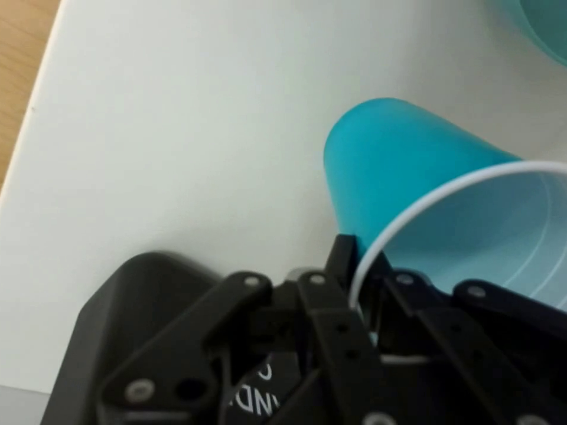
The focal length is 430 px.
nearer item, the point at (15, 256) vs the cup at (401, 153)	The cup at (401, 153).
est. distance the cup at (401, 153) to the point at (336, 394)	0.11 meters.
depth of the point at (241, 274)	0.13 meters.
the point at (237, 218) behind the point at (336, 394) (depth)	0.26 meters.
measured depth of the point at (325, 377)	0.08 meters.
